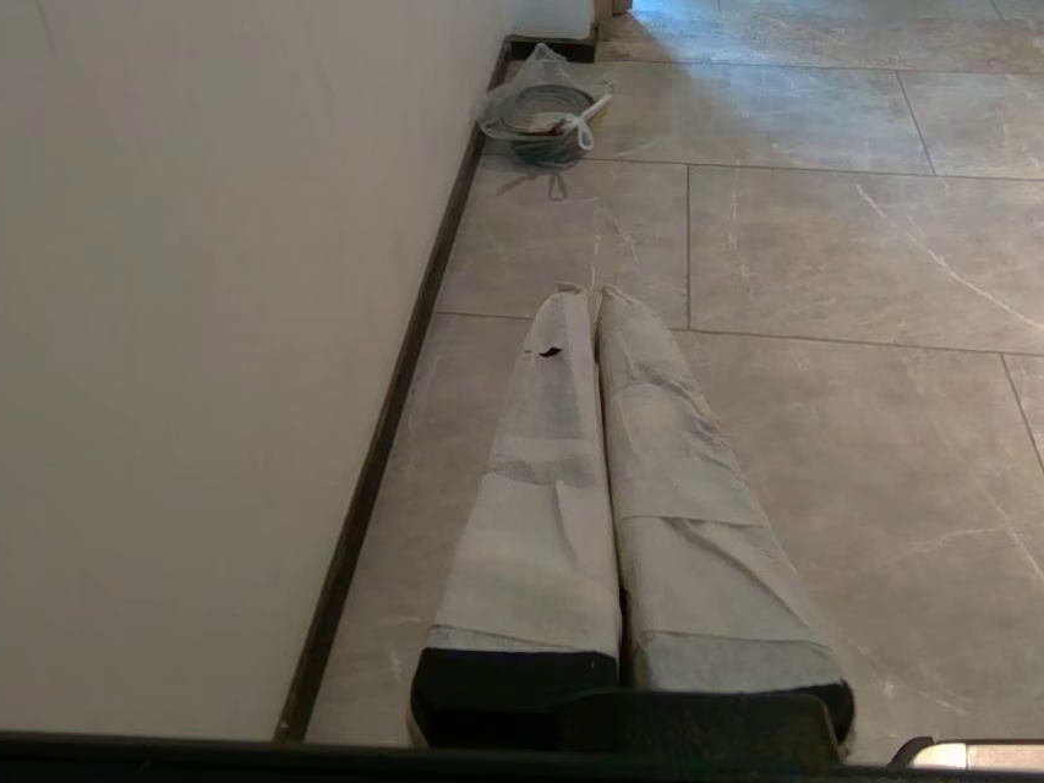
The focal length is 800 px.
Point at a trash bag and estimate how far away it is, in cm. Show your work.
Pixel: (540, 114)
Opposite edges: (516, 155), (569, 67)
Apparent size = √((569 − 516)² + (155 − 67)²) = 103 px
Actual size ≈ 17.9 cm
Distance from the camera = focal length × actual size ÷ apparent size = 800 × 17.9 ÷ 103 = 139.0 cm
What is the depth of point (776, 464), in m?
0.95
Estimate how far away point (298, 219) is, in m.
0.69
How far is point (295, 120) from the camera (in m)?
0.67
